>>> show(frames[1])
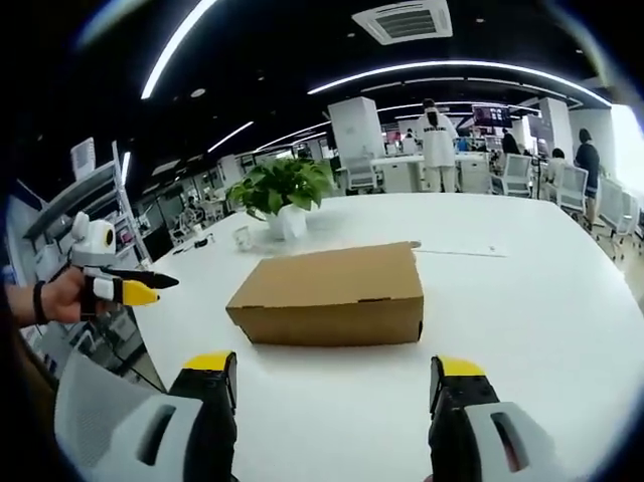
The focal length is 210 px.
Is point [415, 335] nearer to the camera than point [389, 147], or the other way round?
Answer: Point [415, 335] is in front.
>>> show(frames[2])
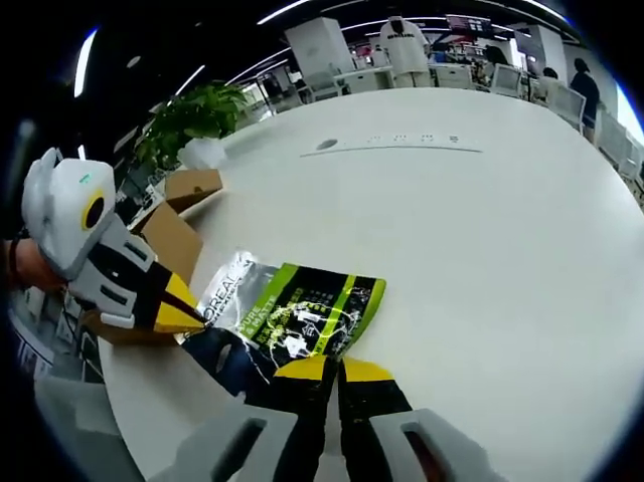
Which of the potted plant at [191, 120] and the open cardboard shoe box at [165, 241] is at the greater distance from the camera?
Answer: I'd go with the potted plant.
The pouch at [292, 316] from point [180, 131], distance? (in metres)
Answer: Straight line: 0.59 metres.
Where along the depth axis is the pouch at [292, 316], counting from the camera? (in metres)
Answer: I'd estimate 0.14 metres.
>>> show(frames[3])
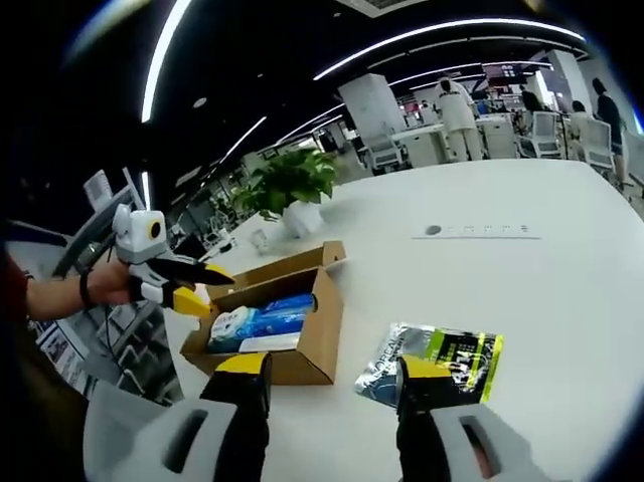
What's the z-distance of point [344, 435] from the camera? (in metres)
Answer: 0.18 metres from the camera.
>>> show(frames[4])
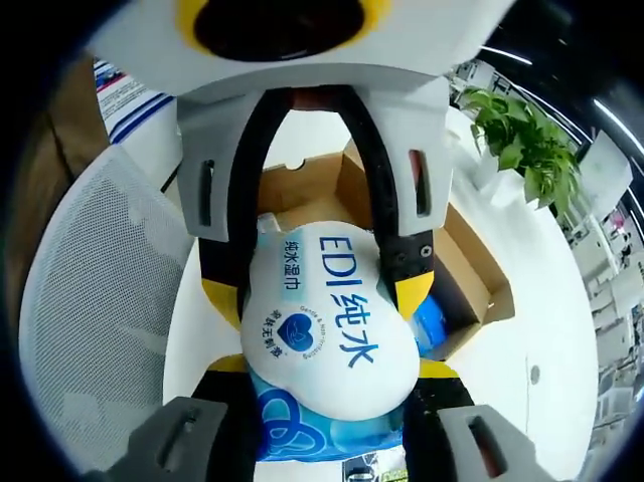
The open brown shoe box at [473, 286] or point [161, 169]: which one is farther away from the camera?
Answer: Point [161, 169] is farther.
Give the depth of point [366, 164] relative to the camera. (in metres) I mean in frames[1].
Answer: That's 3.12 metres.
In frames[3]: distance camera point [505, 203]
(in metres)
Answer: Roughly 0.38 metres from the viewpoint.
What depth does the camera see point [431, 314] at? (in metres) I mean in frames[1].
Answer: Looks like 0.32 metres.
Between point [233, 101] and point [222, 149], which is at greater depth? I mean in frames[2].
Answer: Point [222, 149], by depth.
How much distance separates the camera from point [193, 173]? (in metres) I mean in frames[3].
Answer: It's about 4.58 metres away.
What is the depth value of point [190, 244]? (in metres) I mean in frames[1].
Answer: Looks like 1.23 metres.
